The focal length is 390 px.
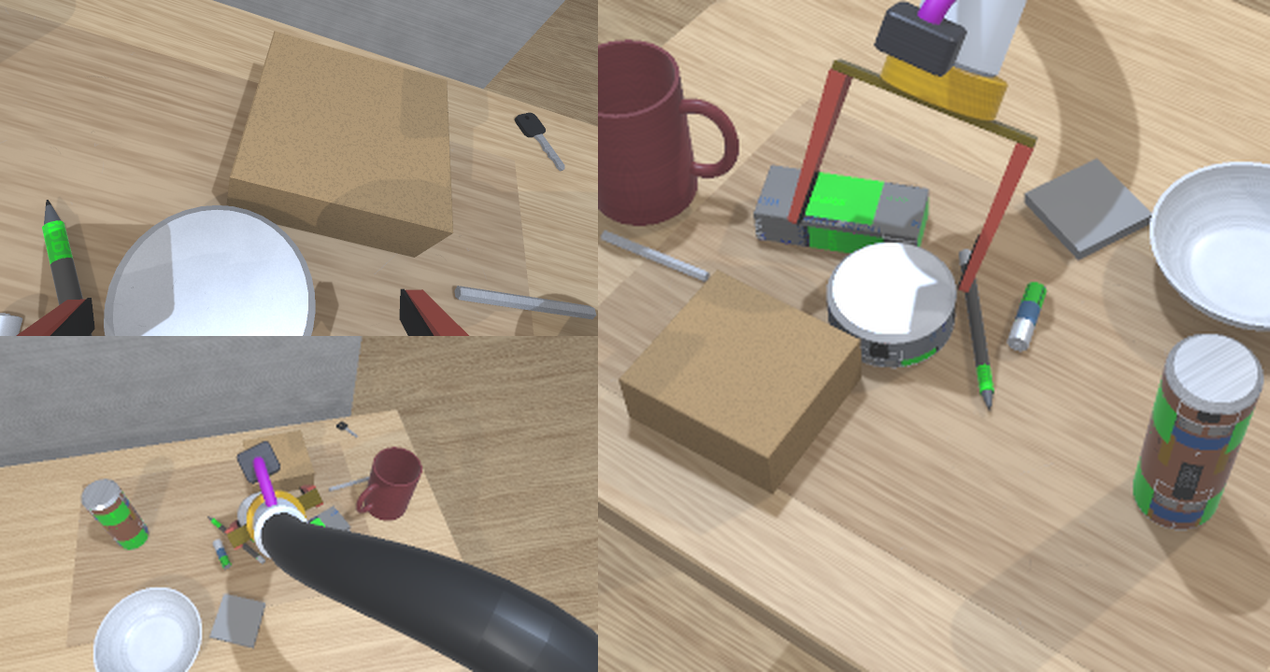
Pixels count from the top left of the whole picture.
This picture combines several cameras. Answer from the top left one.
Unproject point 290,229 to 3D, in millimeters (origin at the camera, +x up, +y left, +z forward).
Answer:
(-34, 4, 216)

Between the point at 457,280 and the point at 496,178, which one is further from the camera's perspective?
the point at 496,178

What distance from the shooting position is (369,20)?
2.026 feet

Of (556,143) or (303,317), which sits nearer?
(303,317)

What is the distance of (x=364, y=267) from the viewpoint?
0.214 meters

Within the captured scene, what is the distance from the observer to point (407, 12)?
592 mm

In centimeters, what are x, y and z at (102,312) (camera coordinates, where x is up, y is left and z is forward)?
(-6.6, 9.0, 17.7)

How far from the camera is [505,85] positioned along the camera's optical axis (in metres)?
1.718

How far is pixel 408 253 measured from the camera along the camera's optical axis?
21.8 cm

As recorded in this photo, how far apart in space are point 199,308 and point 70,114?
0.472ft

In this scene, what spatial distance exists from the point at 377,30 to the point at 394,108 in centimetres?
46.0

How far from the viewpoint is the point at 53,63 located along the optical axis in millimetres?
237

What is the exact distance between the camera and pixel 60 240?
180 millimetres

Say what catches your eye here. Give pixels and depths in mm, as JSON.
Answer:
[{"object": "box", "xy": [347, 148], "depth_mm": 198}, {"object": "can", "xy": [211, 279], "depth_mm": 160}, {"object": "key", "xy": [536, 132], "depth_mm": 292}, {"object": "pen", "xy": [60, 257], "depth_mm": 177}]

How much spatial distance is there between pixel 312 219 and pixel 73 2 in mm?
223

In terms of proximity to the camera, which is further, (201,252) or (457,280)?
(457,280)

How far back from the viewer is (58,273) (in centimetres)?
17.3

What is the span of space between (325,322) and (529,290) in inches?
4.99
